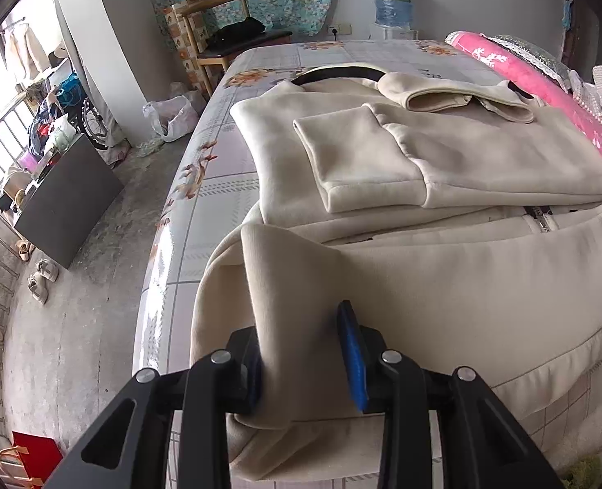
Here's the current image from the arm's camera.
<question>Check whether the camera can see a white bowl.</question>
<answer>No</answer>
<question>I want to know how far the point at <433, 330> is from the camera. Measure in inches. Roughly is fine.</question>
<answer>The range from the camera to the point at <433, 330> is 4 in.</answer>
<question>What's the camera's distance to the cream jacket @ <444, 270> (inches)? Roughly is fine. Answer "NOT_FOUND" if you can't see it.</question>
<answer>Looking through the camera, the cream jacket @ <444, 270> is about 5 in away.</answer>
